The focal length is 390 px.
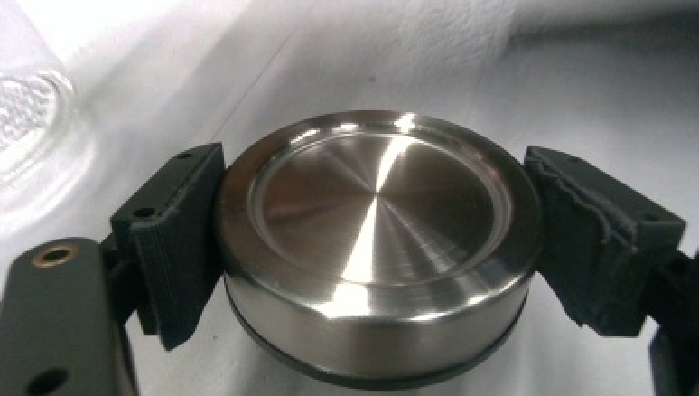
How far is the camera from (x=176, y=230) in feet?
0.24

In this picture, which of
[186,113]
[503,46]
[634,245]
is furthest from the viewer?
[503,46]

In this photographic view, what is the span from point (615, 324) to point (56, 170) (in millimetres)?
181

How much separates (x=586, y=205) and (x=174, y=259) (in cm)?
8.0

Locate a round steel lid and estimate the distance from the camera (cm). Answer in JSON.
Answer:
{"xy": [376, 234], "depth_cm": 8.4}

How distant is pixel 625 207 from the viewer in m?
0.07

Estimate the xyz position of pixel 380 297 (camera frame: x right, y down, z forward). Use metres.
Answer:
(0.005, 0.018, 0.069)

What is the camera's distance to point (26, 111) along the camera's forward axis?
0.16m

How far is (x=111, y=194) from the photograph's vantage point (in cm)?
14.2

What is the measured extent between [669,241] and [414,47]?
147 millimetres

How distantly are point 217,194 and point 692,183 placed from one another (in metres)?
0.17

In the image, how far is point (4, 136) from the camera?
0.16 metres

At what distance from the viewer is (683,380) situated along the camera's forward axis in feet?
0.20

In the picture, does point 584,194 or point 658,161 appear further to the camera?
point 658,161

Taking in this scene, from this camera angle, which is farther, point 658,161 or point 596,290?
point 658,161

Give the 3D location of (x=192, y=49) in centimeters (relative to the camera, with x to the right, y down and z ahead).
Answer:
(-7.4, -7.0, 18.6)

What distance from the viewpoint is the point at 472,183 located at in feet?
0.30

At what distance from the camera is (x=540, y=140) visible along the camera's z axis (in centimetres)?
15.9
